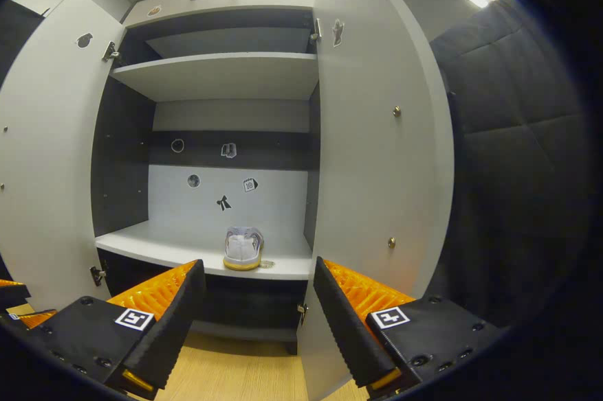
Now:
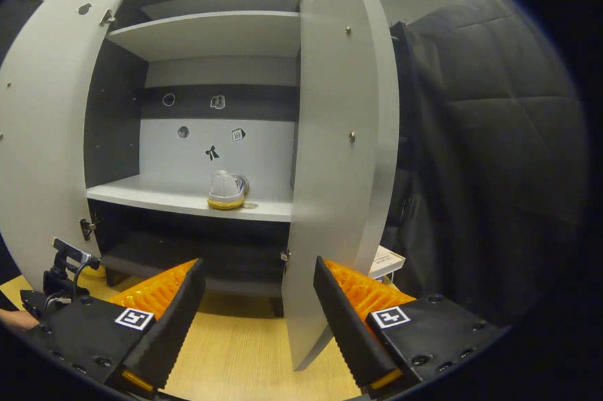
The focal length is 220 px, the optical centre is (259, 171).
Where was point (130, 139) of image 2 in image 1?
[138, 186]
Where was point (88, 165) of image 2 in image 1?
[96, 213]
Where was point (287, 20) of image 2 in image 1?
[302, 63]
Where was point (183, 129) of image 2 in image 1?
[194, 177]
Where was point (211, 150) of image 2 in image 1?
[222, 200]
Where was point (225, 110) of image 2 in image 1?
[236, 158]
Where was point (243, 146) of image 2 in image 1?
[256, 197]
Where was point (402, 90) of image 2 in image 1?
hidden
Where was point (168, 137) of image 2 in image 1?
[178, 185]
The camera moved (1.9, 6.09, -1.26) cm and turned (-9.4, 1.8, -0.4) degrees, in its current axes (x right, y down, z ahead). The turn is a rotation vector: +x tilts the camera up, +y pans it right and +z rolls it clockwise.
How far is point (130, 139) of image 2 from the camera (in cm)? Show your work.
In image 1: (138, 186)
Lens distortion: too large to triangulate
Depth by eye ≈ 58.7 cm
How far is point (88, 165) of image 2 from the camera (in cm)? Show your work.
In image 1: (96, 213)
Lens distortion: too large to triangulate
Depth by eye ≈ 40.5 cm
